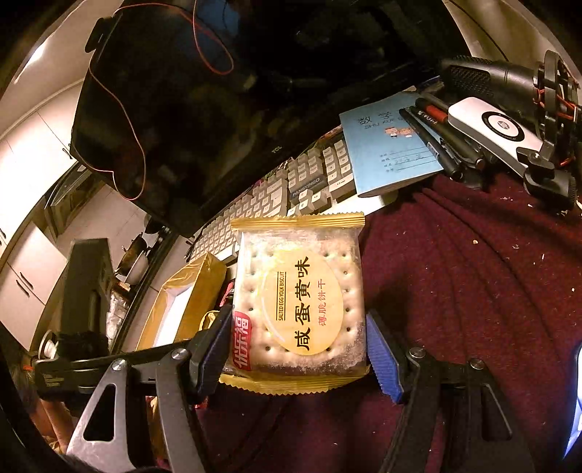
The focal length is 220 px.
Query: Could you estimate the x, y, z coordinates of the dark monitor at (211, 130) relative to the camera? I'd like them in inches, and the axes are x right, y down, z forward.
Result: [-5.5, -7.7, 12.3]
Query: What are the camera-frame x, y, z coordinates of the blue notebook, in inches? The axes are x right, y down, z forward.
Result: [3.5, -3.5, 7.5]
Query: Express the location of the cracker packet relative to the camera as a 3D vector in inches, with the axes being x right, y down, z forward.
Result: [0.0, 1.2, 4.2]
